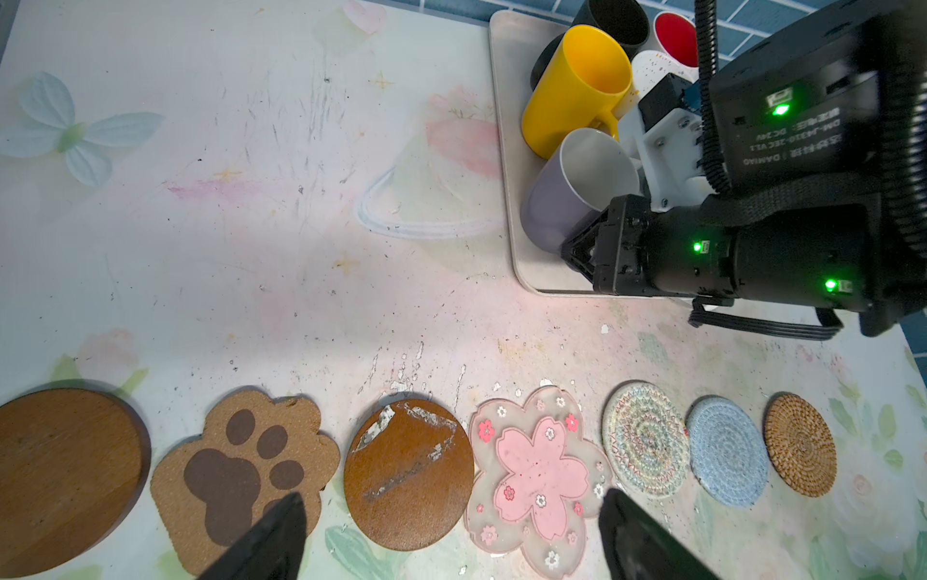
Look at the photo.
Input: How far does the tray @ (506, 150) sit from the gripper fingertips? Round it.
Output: Around 39 cm
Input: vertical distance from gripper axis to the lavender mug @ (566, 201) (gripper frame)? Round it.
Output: 4 cm up
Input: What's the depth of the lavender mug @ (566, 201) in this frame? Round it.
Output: Around 29 cm
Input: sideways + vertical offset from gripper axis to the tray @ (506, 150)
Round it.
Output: 7 cm to the right, 8 cm up
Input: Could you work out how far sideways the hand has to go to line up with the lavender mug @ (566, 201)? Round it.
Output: 11 cm to the right
